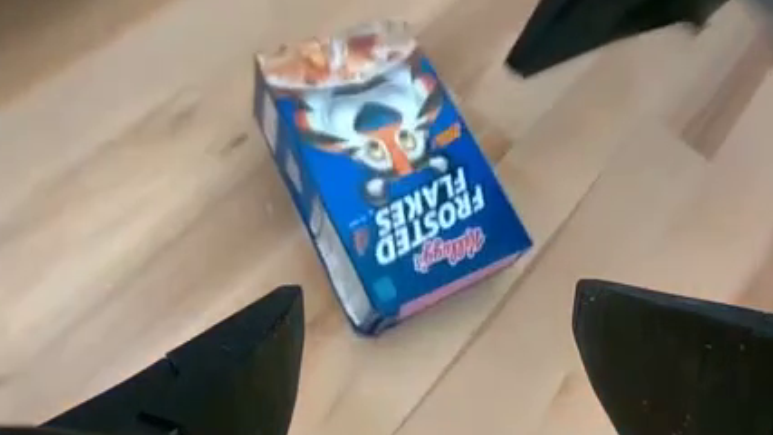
gap fingertips the box seen at [388, 174]: 5 inches
